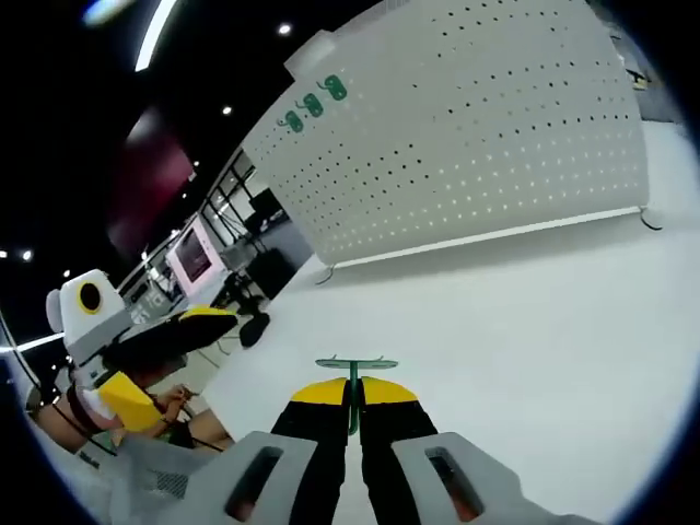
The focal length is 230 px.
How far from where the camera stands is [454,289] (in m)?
0.29

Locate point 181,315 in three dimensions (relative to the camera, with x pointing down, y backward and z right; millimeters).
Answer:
(32, -128, -123)

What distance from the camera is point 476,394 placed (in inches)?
6.51

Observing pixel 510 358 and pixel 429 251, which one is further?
pixel 429 251

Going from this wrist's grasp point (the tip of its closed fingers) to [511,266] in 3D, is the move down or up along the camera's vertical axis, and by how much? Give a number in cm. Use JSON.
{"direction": "up", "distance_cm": 6.1}

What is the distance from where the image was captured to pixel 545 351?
0.15 metres

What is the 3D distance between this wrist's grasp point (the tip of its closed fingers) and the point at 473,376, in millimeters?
123

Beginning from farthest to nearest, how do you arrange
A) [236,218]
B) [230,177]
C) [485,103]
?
[236,218] → [230,177] → [485,103]

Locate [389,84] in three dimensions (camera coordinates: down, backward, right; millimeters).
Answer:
(-252, -236, 49)

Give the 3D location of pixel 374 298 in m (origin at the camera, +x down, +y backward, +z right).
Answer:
(0.045, -0.374, 0.034)

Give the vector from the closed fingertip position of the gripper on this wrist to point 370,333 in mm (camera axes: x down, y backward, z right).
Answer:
(31, -185, 11)

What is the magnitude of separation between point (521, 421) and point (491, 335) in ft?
0.33

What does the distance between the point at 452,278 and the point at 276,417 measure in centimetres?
31.7

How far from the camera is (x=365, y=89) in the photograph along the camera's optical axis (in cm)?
25.3

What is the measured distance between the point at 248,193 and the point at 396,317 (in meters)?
5.38

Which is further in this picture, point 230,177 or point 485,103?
point 230,177

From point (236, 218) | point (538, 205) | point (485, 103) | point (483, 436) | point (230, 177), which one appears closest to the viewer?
point (483, 436)

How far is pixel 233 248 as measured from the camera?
4.84m

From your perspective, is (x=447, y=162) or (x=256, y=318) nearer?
(x=447, y=162)

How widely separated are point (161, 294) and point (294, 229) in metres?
4.16

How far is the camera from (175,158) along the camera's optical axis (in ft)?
1.47

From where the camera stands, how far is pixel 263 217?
2.74 m

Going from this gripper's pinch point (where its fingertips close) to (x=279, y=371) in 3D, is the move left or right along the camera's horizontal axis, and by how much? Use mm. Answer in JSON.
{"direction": "left", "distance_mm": 135}

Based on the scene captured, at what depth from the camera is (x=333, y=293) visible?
46.4cm

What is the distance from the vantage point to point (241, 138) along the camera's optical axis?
3.72 meters

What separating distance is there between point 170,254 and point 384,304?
2.985 feet

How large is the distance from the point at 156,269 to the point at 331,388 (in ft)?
19.93
